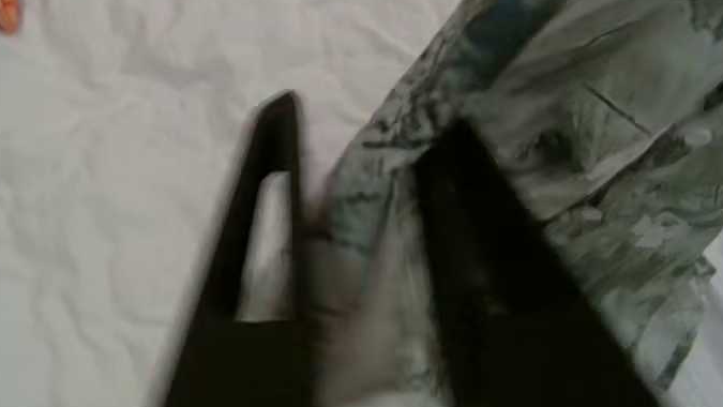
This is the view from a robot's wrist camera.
Input: does the camera sit more than 120 centimeters from point x=116, y=184
Yes or no?
Output: No.
Input: Looking at this photo, what's the depth of point x=10, y=211?
Output: It's about 53.6 centimeters away.
Input: Find the distance between point x=168, y=268 and the camera.
Output: Depth: 54.7 centimeters.
Input: Is point x=717, y=276 at a shallower depth than point x=88, y=313? Yes or no?
Output: No.
Input: Distance between point x=54, y=115 and point x=168, y=268 please
Output: roughly 17.3 centimeters
Input: Looking at this photo, what's the depth of point x=85, y=5?
Output: Somewhere near 63.1 centimeters.
